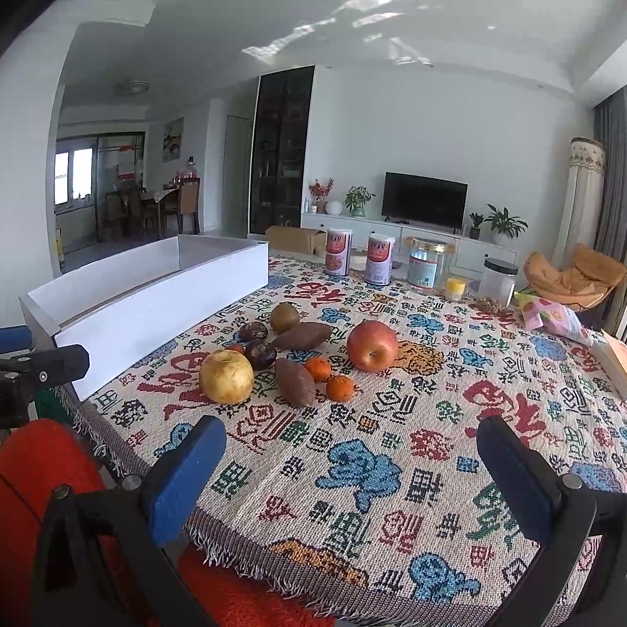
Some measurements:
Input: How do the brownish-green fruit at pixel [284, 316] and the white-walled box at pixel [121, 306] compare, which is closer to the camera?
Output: The white-walled box
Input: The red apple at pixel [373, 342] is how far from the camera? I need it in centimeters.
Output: ~37 cm
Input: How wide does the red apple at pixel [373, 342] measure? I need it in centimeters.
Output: ~7 cm
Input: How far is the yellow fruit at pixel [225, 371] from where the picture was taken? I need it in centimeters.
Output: ~29 cm
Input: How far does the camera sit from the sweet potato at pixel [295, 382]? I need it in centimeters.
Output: ~31 cm
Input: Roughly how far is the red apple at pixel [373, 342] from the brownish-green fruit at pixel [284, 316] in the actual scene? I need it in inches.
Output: ~6 in
